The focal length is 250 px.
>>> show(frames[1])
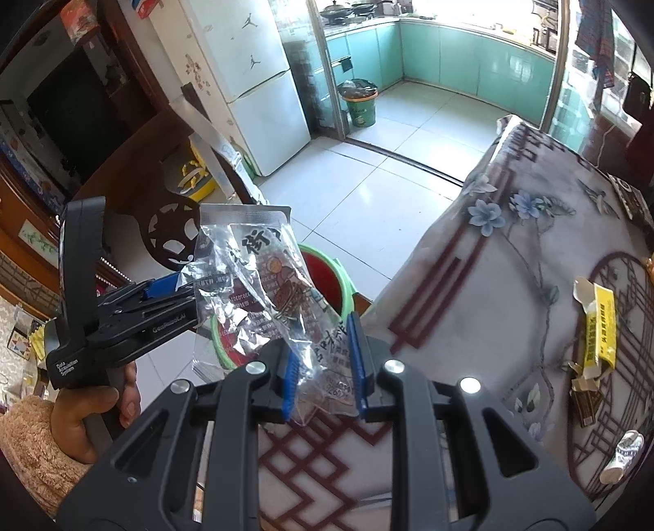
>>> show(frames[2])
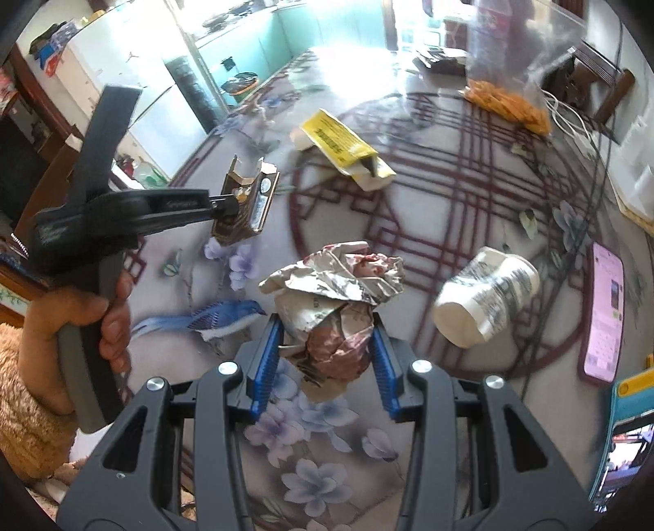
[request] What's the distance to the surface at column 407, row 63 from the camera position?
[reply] Around 41.1 centimetres
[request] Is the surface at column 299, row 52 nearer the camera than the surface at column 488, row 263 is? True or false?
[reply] False
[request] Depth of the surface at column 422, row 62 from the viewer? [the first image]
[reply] Around 184.6 centimetres
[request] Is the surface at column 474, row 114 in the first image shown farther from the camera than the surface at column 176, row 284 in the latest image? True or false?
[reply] True
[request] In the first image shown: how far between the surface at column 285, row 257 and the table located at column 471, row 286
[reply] Around 23.3 centimetres
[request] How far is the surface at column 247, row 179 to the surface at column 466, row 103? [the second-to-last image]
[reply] Around 230.6 centimetres
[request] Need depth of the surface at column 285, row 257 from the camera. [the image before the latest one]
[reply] Around 13.2 centimetres
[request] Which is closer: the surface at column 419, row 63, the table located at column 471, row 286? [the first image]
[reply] The table located at column 471, row 286
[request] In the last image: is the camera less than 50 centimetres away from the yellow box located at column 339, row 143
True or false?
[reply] True
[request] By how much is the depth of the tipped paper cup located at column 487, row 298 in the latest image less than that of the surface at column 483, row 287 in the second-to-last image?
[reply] 10.4 centimetres
